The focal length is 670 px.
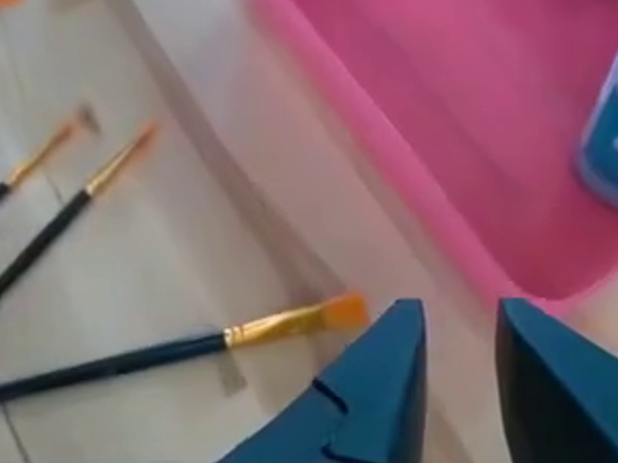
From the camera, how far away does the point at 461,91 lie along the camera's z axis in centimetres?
32.3

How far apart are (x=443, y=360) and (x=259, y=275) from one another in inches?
3.43

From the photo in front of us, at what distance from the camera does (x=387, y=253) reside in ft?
0.969

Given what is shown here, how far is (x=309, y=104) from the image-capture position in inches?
12.99

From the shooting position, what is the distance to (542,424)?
0.085 metres

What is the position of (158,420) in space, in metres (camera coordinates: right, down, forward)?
(-0.059, 0.075, 0.281)

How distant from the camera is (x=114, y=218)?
0.319 meters

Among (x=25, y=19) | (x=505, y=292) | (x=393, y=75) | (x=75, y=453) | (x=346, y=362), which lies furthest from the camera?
(x=25, y=19)

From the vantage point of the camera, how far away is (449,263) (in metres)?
0.288

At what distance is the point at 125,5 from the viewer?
0.368 metres

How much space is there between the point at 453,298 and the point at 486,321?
0.056 ft

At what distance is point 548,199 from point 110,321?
0.199 metres

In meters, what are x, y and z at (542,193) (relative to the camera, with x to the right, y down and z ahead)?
(0.107, -0.018, 0.297)

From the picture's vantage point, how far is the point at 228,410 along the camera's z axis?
27.9 cm

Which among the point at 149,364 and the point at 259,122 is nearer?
the point at 149,364

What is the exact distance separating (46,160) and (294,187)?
11.8cm

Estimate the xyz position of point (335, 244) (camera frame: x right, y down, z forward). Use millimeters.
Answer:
(13, 6, 300)

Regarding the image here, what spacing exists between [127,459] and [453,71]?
22.6 cm

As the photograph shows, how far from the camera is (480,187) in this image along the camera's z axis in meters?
0.302

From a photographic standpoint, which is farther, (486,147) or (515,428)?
(486,147)

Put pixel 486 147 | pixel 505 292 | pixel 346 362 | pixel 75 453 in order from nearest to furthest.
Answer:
pixel 346 362, pixel 505 292, pixel 75 453, pixel 486 147

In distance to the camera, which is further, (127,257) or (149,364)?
(127,257)
